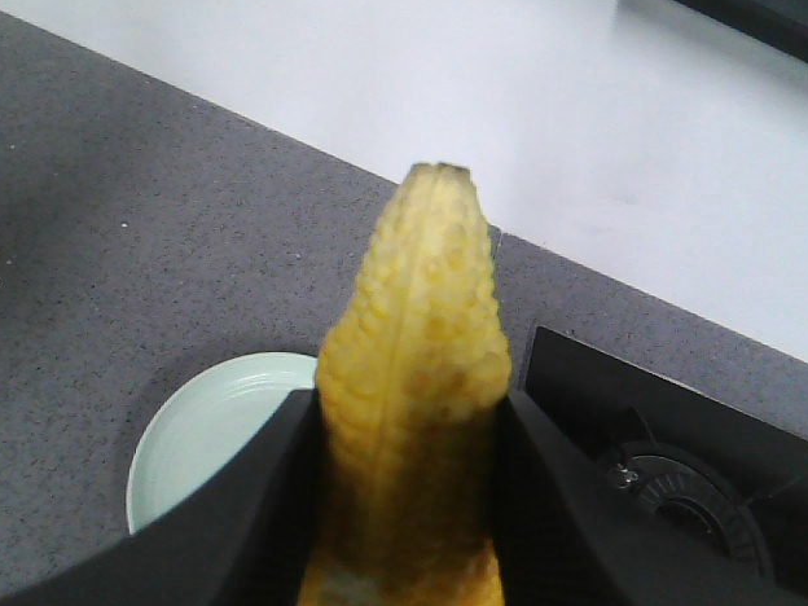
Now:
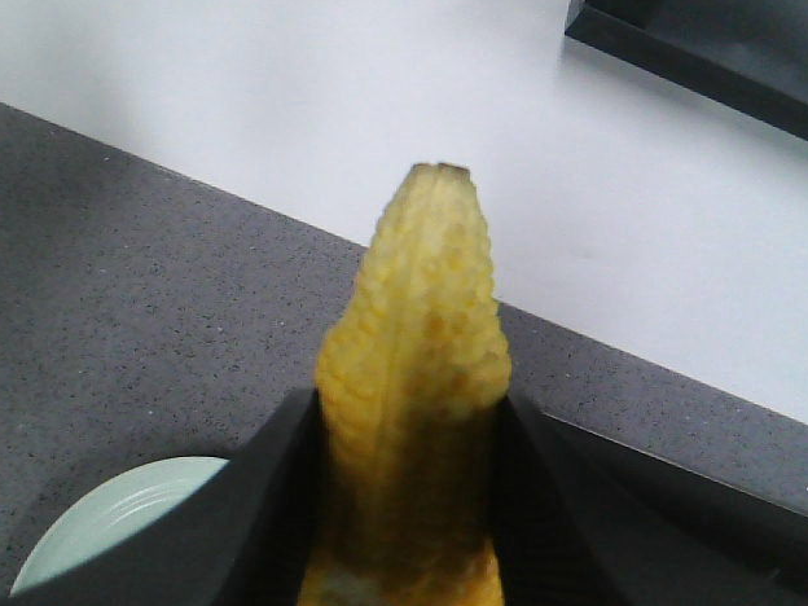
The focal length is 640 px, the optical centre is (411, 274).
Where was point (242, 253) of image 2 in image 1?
[315, 193]
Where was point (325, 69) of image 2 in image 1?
[403, 21]
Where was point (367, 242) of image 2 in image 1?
hidden
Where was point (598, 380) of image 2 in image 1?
[633, 320]
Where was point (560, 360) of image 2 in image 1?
[598, 301]
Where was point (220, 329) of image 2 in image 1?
[298, 256]
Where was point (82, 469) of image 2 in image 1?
[186, 361]
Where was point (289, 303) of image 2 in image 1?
[356, 238]
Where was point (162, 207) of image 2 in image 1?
[244, 151]
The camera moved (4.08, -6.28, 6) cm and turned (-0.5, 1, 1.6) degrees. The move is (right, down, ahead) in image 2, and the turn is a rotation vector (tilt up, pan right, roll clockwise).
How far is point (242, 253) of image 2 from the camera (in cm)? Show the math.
In image 1: (315, 193)
Lens distortion: small
With the camera's turn undone = (315, 193) rotated by (0.5, -1, -1.6) degrees = (301, 190)
Shift in y = 190 - 253 = -63 px
Pixels from centre = 190 - 274 = -84 px
Depth = (focal length * move down - pixels from centre * move ahead) / shift = (640 * (-6.28) - (-84) * 6) / (-63) = (-4019.2 - (-504)) / (-63) = -3515.2 / (-63) = 55.8 cm
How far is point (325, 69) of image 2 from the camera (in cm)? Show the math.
In image 1: (403, 21)
Lens distortion: small
With the camera's turn undone = (403, 21) rotated by (0.5, -1, -1.6) degrees = (385, 15)
Shift in x = 385 - 325 = 60 px
Pixels from centre = 385 - 411 = -26 px
Depth = (focal length * move right - pixels from centre * move ahead) / shift = (640 * 4.08 - (-26) * 6) / 60 = (2611.2 - (-156)) / 60 = 2767.2 / 60 = 46.1 cm
